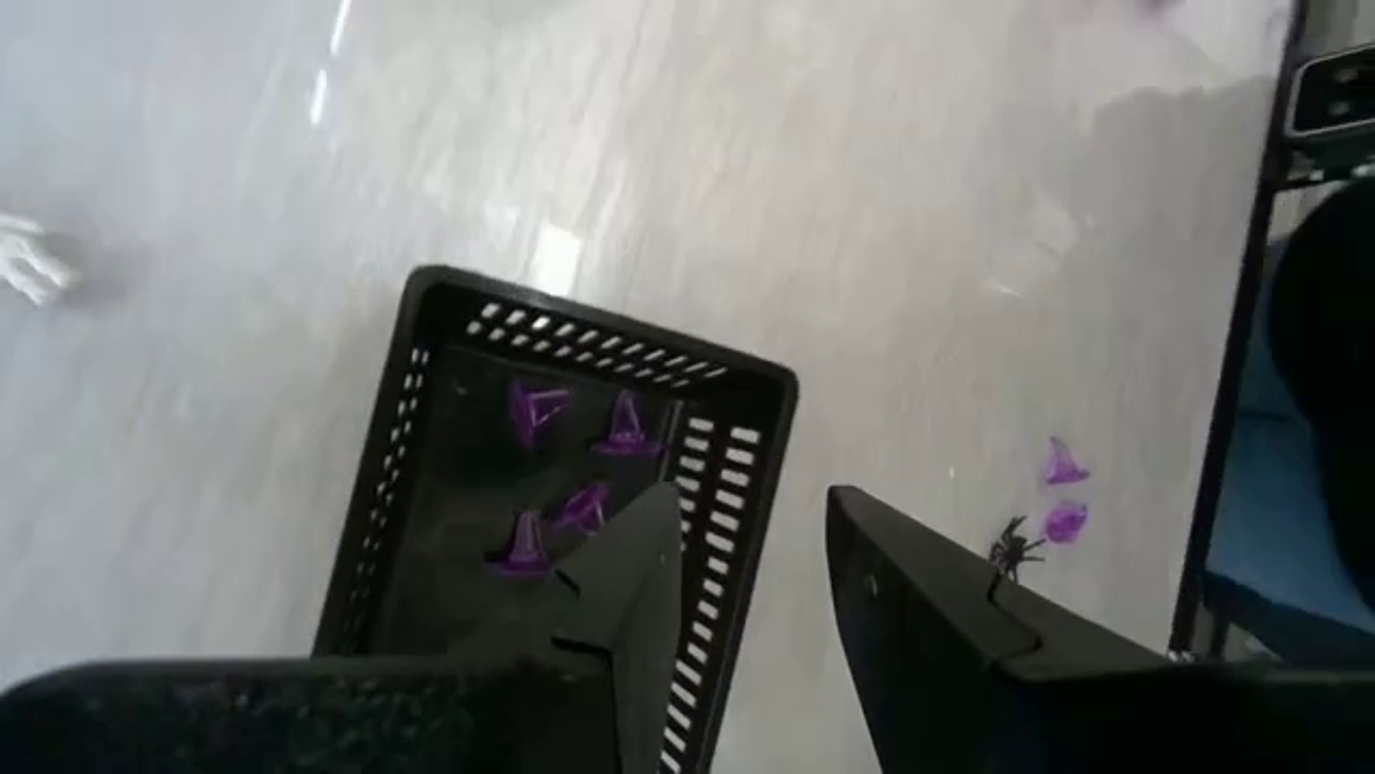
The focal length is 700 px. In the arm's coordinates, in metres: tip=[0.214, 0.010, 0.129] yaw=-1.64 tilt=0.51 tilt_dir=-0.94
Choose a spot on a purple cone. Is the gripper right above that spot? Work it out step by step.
Purple cone: pixel (1066, 517)
Where the gripper would land: (570, 440)
Gap right in the picture ≈ 0.248 m
Gap up in the picture ≈ -0.048 m
Picture right, in the arm's axes = (cos(yaw), sin(yaw)) = (cos(-1.64), sin(-1.64)) = (-0.069, -0.998)
Picture up, in the arm's axes = (-sin(yaw), cos(yaw)) = (0.998, -0.069)
Move = gap right · picture right + gap up · picture up = 0.248 · (-0.069, -0.998) + (-0.048) · (0.998, -0.069) = (-0.065, -0.244) m
Goal = tip + move = (0.214, 0.010) + (-0.065, -0.244) = (0.149, -0.234) m
Distance to move = √((-0.065)² + (-0.244)²) = 0.253 m
Lined up (within 0.02 m)? 0.253 ≥ 0.02, so no
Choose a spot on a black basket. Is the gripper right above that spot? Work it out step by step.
Black basket: pixel (488, 334)
Where the gripper would land: (570, 440)
Gap right in the picture ≈ -0.027 m
Gap up in the picture ≈ 0.034 m
Picture right, in the arm's axes = (cos(yaw), sin(yaw)) = (cos(-1.64), sin(-1.64)) = (-0.069, -0.998)
Picture up, in the arm's axes = (-sin(yaw), cos(yaw)) = (0.998, -0.069)
Move = gap right · picture right + gap up · picture up = -0.027 · (-0.069, -0.998) + 0.034 · (0.998, -0.069) = (0.036, 0.025) m
Goal = tip + move = (0.214, 0.010) + (0.036, 0.025) = (0.250, 0.035) m
Distance to move = √(0.036² + 0.025²) = 0.044 m
Lined up (within 0.02 m)? 0.044 ≥ 0.02, so no
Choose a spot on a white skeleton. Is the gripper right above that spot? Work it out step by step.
White skeleton: pixel (35, 271)
Where the gripper would land: (570, 440)
Gap right in the picture ≈ -0.134 m
Gap up in the picture ≈ 0.048 m
Picture right, in the arm's axes = (cos(yaw), sin(yaw)) = (cos(-1.64), sin(-1.64)) = (-0.069, -0.998)
Picture up, in the arm's axes = (-sin(yaw), cos(yaw)) = (0.998, -0.069)
Move = gap right · picture right + gap up · picture up = -0.134 · (-0.069, -0.998) + 0.048 · (0.998, -0.069) = (0.057, 0.130) m
Goal = tip + move = (0.214, 0.010) + (0.057, 0.130) = (0.271, 0.140) m
Distance to move = √(0.057² + 0.130²) = 0.142 m
Lined up (within 0.02 m)? 0.142 ≥ 0.02, so no
